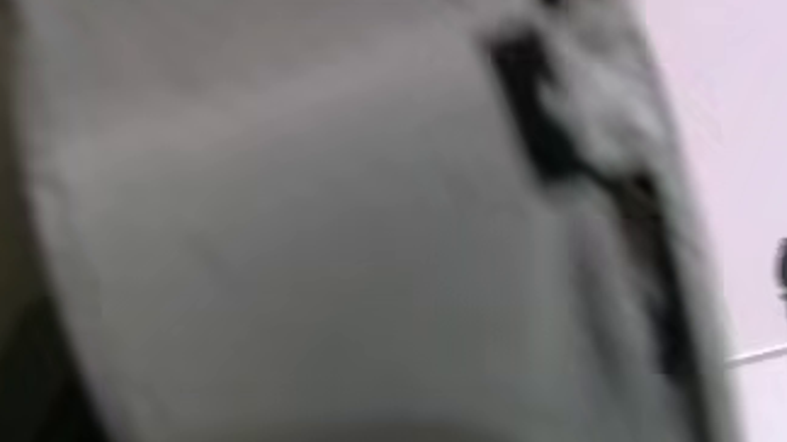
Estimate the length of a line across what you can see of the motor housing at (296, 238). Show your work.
True size: about 4.3 cm
Edge pixels: (61, 308), (676, 126)
Size in the image = sqrt((676 - 61)^2 + (308 - 126)^2) = 641 px
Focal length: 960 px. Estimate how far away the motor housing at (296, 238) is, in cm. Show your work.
Depth = focal length * true size / size in the image = 960 * 4.3 / 641 = 6.4 cm
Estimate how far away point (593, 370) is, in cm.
6.4
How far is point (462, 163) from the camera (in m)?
0.062
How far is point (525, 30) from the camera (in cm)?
6.5
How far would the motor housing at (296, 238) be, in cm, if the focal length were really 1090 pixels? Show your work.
Depth = focal length * true size / size in the image = 1090 * 4.3 / 641 = 7.3 cm
